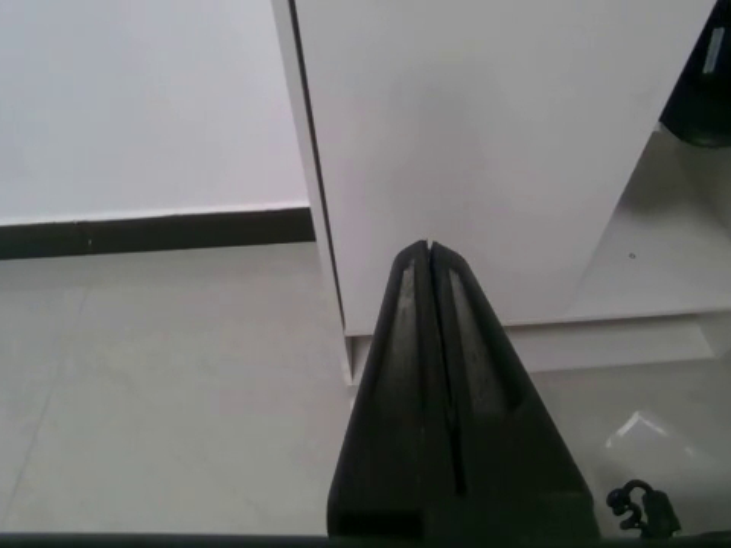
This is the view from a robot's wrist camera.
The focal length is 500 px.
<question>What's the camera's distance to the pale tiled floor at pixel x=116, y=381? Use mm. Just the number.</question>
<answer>564</answer>
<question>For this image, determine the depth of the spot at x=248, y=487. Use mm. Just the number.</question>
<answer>493</answer>
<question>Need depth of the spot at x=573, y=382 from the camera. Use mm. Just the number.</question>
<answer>545</answer>
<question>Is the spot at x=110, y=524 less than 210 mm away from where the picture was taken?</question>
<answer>nope</answer>
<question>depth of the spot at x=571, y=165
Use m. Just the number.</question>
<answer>0.313</answer>
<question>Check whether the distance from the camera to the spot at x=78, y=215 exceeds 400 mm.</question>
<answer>yep</answer>
